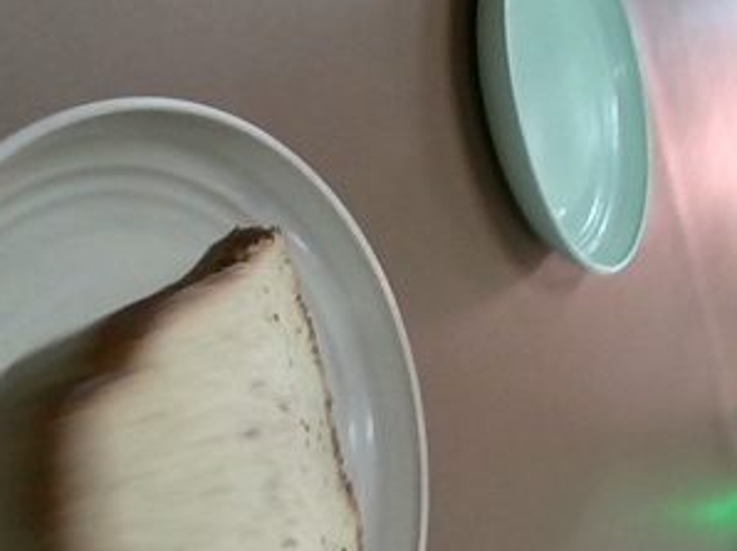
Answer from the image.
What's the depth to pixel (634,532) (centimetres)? Around 57.2 centimetres
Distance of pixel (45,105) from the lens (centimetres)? Around 24.5 centimetres
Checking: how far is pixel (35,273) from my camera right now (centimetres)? Around 23.0 centimetres
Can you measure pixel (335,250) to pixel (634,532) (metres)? Around 0.357 metres
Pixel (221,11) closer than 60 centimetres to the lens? Yes
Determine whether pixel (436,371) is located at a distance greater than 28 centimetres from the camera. Yes
